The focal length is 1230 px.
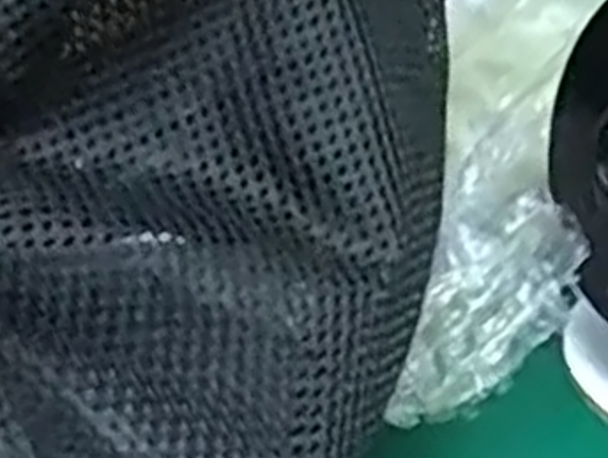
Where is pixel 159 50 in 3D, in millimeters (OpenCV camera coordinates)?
(-33, -42, 290)

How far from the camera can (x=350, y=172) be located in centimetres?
28.7

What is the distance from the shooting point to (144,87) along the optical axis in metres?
0.290

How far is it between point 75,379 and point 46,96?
7.1 centimetres

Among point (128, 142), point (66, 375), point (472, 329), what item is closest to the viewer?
point (66, 375)

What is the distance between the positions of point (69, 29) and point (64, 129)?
0.023 metres

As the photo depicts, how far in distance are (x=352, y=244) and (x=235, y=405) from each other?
1.86 inches

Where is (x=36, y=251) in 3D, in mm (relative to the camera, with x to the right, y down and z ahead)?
(-52, 5, 246)

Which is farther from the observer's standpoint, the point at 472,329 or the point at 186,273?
the point at 472,329

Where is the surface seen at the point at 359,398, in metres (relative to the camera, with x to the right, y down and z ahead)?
(0.012, 0.038, 0.273)

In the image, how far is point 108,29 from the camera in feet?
0.936

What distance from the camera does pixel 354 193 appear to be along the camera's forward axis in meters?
0.286

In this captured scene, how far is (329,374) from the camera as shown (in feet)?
0.882

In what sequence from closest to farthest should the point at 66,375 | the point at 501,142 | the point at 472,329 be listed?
the point at 66,375 < the point at 472,329 < the point at 501,142

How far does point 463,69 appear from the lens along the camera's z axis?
0.417m

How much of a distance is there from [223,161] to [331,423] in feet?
0.219

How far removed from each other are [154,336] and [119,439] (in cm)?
2.2

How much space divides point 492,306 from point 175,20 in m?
0.112

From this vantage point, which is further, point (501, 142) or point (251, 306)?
point (501, 142)

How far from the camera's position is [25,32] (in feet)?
0.922

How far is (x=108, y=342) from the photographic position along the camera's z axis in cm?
25.1

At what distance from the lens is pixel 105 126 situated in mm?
290

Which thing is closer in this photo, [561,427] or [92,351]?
[92,351]
